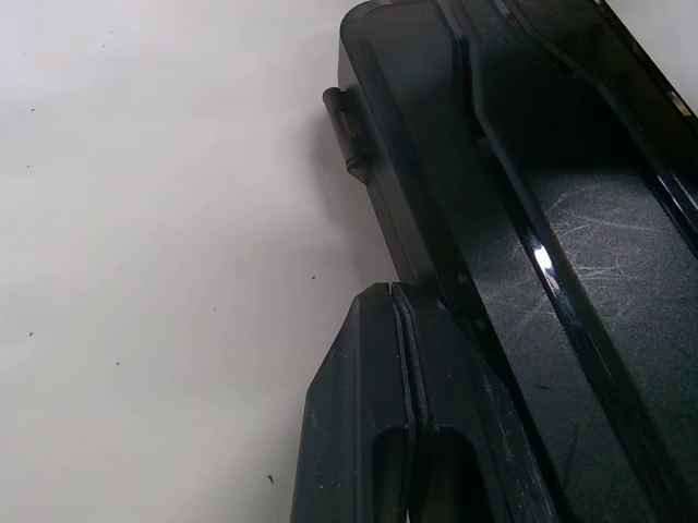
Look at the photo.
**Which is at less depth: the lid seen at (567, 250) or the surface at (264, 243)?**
the lid seen at (567, 250)

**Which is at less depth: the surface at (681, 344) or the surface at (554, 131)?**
the surface at (681, 344)

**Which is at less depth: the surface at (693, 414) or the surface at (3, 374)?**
the surface at (693, 414)

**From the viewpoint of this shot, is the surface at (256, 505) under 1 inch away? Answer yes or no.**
no

